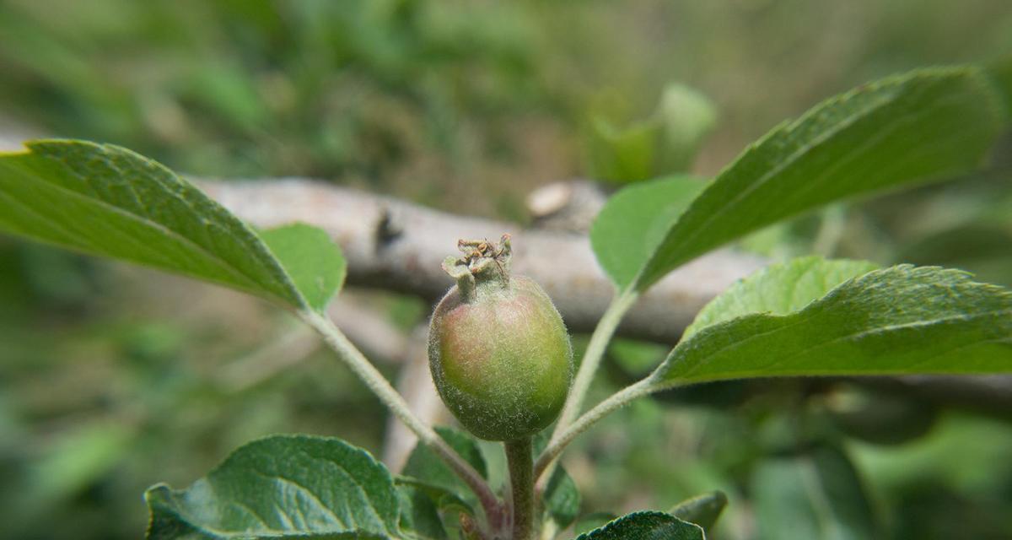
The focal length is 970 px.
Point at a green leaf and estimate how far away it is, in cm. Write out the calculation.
Position in the image: (839, 159)
Opposite edges: (623, 275), (993, 89)
Size in the image = sqrt((993 - 623)**2 + (275 - 89)**2) = 414 px
True size ~ 5.8 cm
Depth = focal length * true size / size in the image = 970 * 5.8 / 414 = 13.6 cm
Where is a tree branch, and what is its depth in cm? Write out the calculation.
Position in the image: (432, 235)
Opposite edges: (197, 182), (707, 300)
Size in the image = sqrt((707 - 197)**2 + (300 - 182)**2) = 523 px
True size ~ 10.8 cm
Depth = focal length * true size / size in the image = 970 * 10.8 / 523 = 20.0 cm
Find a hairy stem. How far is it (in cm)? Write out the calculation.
Position in the image: (405, 412)
Opposite edges: (308, 312), (502, 519)
Size in the image = sqrt((502 - 308)**2 + (519 - 312)**2) = 284 px
True size ~ 3.6 cm
Depth = focal length * true size / size in the image = 970 * 3.6 / 284 = 12.3 cm
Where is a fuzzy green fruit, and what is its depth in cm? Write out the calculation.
Position in the image: (497, 348)
Opposite edges: (474, 242), (518, 437)
Size in the image = sqrt((518 - 474)**2 + (437 - 242)**2) = 200 px
True size ~ 2.3 cm
Depth = focal length * true size / size in the image = 970 * 2.3 / 200 = 11.2 cm
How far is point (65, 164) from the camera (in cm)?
11.2
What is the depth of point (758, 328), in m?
0.110
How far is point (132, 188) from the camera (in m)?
0.114
